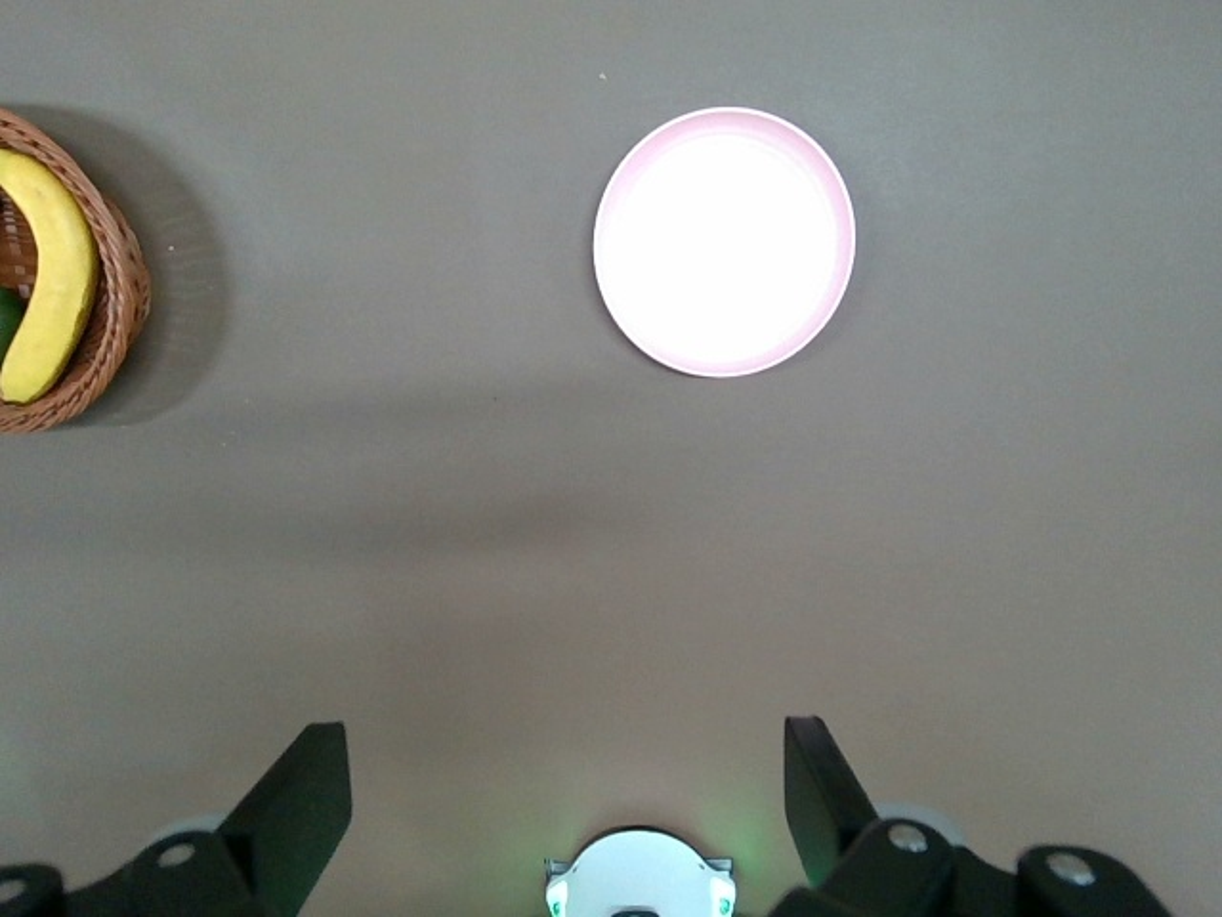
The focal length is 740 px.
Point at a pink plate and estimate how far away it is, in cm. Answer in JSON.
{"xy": [724, 243], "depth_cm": 56.8}
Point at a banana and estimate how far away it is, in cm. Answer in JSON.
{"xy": [54, 268], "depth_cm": 54.2}
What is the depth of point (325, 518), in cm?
65.1
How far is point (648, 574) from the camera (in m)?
0.649
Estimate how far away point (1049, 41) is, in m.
0.532
